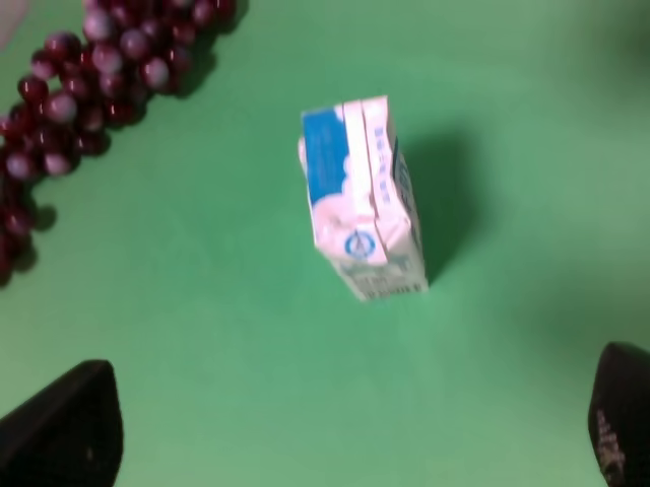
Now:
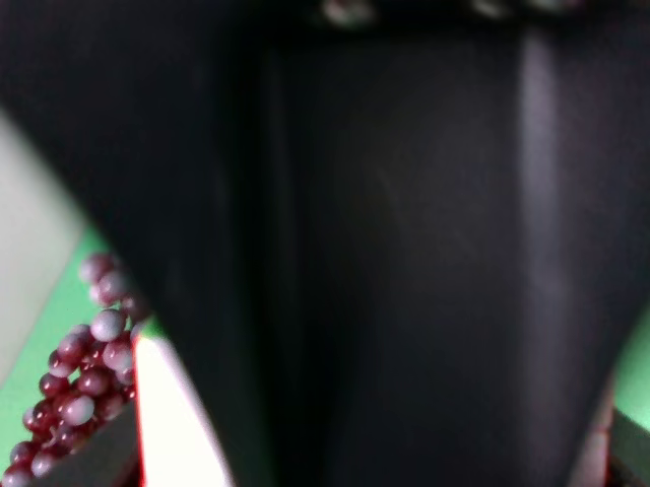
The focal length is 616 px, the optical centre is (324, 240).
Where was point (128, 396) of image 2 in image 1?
[108, 110]
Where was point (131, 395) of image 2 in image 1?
[111, 110]
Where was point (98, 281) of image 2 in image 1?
out of view
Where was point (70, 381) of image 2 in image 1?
[49, 87]
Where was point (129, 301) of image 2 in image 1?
[118, 10]
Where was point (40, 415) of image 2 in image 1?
[16, 118]
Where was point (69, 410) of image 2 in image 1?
[53, 105]
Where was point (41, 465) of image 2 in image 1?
[16, 164]
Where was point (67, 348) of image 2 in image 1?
[54, 46]
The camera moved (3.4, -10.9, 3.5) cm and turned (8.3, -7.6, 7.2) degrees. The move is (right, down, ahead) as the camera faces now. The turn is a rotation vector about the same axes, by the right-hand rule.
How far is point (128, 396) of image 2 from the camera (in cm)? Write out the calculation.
In image 1: (108, 110)
Lens distortion: small
With the camera's turn undone = (108, 110) rotated by (-8.3, 7.6, -7.2) degrees = (191, 225)
Shift in y = 225 - 396 = -171 px
Pixels from centre = 225 - 240 = -15 px
Depth = (focal length × move down - pixels from centre × move ahead) / shift = (616 × (-10.9) - (-15) × 3.5) / (-171) = (-6714.4 - (-52.5)) / (-171) = -6661.9 / (-171) = 39.0 cm
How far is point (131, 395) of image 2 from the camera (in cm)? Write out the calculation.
In image 1: (111, 110)
Lens distortion: small
With the camera's turn undone = (111, 110) rotated by (-8.3, 7.6, -7.2) degrees = (193, 225)
Shift in y = 225 - 395 = -170 px
Pixels from centre = 225 - 240 = -15 px
Depth = (focal length × move down - pixels from centre × move ahead) / shift = (616 × (-10.9) - (-15) × 3.5) / (-170) = (-6714.4 - (-52.5)) / (-170) = -6661.9 / (-170) = 39.2 cm
